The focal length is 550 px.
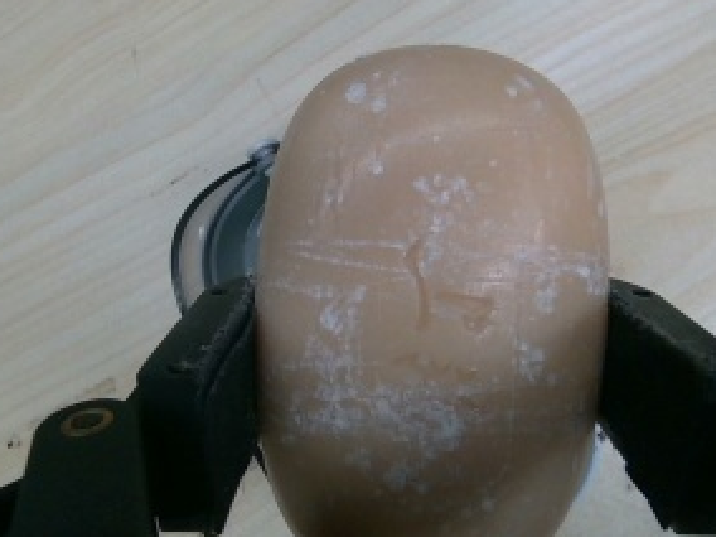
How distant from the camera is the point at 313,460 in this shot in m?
0.079

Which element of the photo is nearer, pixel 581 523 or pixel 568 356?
pixel 568 356

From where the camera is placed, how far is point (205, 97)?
210 millimetres

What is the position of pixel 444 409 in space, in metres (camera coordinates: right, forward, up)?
(0.012, 0.075, -0.019)

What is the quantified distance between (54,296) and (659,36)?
24.3 cm

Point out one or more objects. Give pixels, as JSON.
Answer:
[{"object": "clear round dish", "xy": [223, 230]}]

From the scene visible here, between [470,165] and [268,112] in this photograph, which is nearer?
[470,165]

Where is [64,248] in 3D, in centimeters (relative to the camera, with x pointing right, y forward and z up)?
(-11.3, 21.4, 0.8)

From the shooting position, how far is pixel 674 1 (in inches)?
7.46

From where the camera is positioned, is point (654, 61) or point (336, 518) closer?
point (336, 518)

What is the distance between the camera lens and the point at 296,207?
0.259 feet

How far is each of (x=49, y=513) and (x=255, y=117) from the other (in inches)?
6.87

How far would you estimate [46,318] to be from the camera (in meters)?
0.214

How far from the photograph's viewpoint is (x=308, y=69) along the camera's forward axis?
0.205m

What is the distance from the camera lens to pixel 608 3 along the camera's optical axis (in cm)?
19.2

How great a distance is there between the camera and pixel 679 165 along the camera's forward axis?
0.186 meters

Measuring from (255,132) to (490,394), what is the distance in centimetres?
15.9

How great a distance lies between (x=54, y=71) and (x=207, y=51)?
0.063 m
